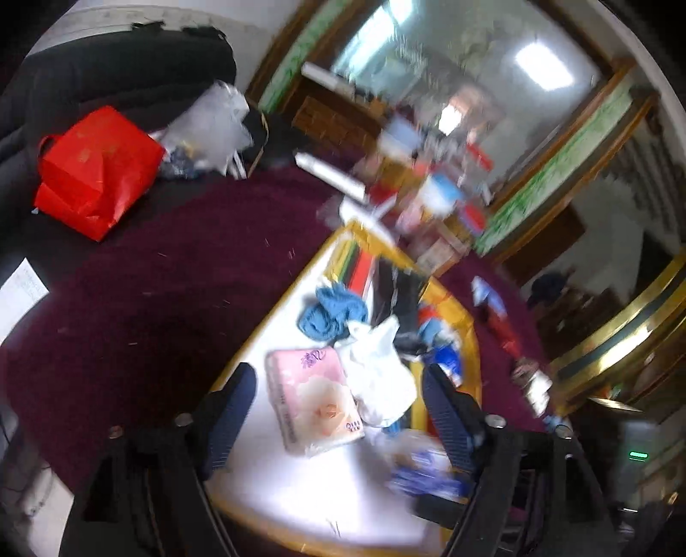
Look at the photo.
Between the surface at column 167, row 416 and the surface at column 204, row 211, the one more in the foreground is the surface at column 167, row 416.
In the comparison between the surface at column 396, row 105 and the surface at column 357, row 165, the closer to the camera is the surface at column 357, row 165.
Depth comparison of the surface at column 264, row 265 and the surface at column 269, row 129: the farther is the surface at column 269, row 129.
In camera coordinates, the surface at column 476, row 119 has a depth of 101 cm.
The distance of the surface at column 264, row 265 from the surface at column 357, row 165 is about 32 cm.
